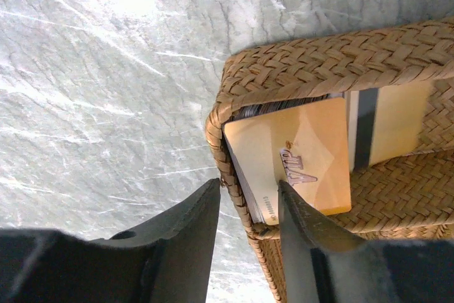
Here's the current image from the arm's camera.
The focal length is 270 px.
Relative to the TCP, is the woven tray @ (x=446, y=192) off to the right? Yes
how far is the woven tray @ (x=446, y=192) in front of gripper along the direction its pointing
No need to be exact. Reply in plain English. Only counting the approach direction, the woven tray @ (x=446, y=192) is forward of the fingertip plane by 0.01m.
